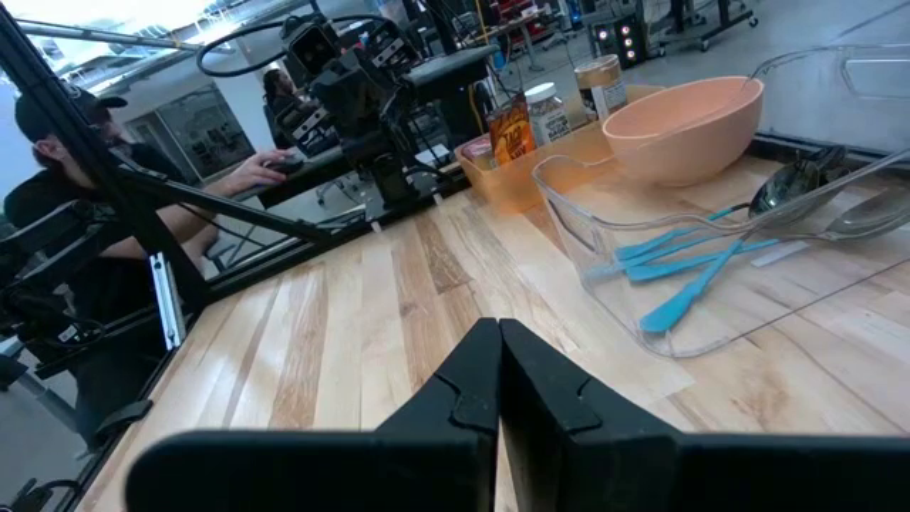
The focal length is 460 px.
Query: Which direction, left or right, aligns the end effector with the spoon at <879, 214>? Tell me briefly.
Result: That's right.
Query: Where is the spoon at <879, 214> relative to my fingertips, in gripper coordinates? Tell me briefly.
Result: It's 29.3 cm right, 3.0 cm down and 22.3 cm forward.
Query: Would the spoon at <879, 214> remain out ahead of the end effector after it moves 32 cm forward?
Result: no
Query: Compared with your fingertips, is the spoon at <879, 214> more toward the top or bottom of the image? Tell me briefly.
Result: The spoon at <879, 214> is closer to the top edge than the fingertips.
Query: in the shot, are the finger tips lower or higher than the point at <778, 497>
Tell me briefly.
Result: The finger tips are higher in the shot.
